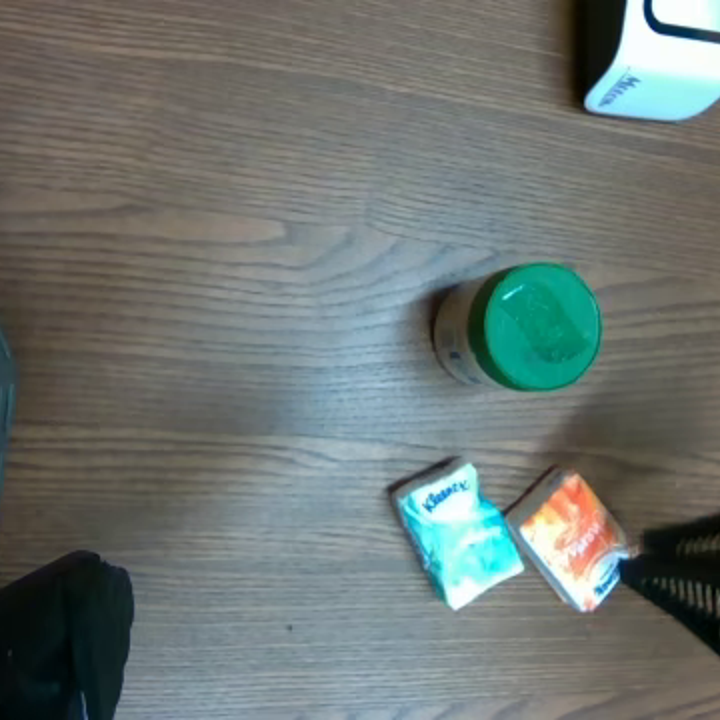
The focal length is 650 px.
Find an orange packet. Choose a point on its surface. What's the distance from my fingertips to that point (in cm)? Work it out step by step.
Where the fingertips would meet: pixel (415, 591), depth ≈ 9.5 cm
Orange packet: pixel (565, 527), depth ≈ 39.2 cm
Ahead = object depth - fingertip depth = 39.2 - 9.5 = 29.7 cm
Right of the fingertips ≈ 8.7 cm
Down from the fingertips ≈ 6.6 cm
Total distance = √(ahead² + right² + down²) = √(29.7² + 8.7² + 6.6²) = 31.6 cm
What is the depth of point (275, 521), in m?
0.373
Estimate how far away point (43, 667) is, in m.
0.079
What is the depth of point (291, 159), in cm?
37.7
